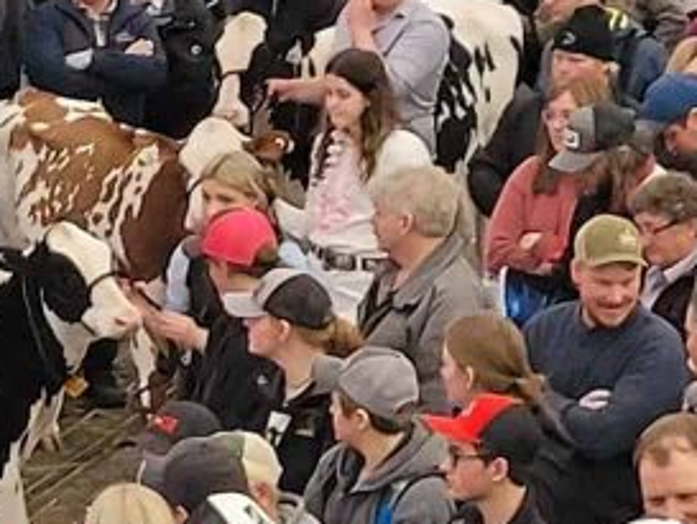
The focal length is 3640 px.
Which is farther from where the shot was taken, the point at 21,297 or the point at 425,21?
the point at 425,21

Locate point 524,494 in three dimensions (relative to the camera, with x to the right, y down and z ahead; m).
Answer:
(0.41, 0.55, 8.59)

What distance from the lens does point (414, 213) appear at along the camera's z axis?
10.4m

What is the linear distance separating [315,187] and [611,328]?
2.64m

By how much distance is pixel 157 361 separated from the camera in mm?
13281

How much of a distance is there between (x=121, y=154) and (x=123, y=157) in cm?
3

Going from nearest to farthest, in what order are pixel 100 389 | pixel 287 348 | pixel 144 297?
1. pixel 287 348
2. pixel 144 297
3. pixel 100 389

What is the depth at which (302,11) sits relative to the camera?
1494 centimetres

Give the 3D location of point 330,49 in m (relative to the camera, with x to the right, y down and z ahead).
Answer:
(-0.07, -0.80, 13.70)

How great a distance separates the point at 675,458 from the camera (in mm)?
8067

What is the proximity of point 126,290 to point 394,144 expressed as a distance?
3.53 feet

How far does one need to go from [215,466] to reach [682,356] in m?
1.83

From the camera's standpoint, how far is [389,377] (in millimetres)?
8874

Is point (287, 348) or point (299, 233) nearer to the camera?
point (287, 348)

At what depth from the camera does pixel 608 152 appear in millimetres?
11328

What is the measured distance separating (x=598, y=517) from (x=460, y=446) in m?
1.06

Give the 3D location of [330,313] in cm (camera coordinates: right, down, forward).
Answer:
(-5, 14, 984)

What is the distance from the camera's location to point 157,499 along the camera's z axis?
781 centimetres

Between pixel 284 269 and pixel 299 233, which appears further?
pixel 299 233

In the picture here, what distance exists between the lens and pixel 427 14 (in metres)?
13.6

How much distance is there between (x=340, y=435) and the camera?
905 centimetres

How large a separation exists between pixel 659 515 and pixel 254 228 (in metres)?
2.66

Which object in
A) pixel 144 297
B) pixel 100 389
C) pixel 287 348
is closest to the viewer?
pixel 287 348
